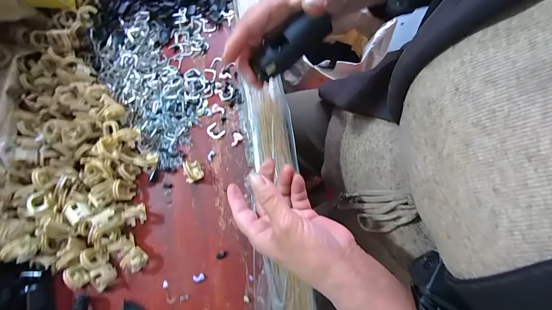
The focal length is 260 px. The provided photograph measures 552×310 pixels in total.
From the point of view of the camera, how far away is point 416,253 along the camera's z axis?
252mm

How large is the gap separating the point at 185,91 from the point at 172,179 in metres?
0.111

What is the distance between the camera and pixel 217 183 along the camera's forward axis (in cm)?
30.6

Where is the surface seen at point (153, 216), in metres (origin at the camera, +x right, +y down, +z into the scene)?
(-0.141, 0.070, 0.302)

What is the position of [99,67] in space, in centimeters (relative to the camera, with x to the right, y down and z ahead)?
(-22.9, -11.3, 34.0)

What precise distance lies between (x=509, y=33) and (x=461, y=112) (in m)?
0.043

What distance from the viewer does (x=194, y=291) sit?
280 millimetres

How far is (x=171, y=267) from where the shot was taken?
0.946ft

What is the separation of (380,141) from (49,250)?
1.229 ft

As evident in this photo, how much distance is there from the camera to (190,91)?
33.2 centimetres

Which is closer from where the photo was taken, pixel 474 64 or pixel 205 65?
pixel 474 64

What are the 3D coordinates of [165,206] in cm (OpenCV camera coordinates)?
(-12.8, 5.9, 30.5)

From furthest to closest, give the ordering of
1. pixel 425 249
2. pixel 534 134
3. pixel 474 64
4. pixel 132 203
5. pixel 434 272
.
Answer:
1. pixel 132 203
2. pixel 425 249
3. pixel 434 272
4. pixel 474 64
5. pixel 534 134

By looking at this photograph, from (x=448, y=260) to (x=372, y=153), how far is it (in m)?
0.134

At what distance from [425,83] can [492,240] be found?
0.098m

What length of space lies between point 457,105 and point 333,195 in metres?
0.243

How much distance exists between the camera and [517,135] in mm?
127

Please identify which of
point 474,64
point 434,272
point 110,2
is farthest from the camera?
point 110,2

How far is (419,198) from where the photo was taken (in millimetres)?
197

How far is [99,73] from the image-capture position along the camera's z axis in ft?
1.108

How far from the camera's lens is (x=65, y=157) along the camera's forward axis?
0.299 m

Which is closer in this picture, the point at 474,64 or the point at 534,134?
the point at 534,134

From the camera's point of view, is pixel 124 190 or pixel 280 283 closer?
pixel 280 283
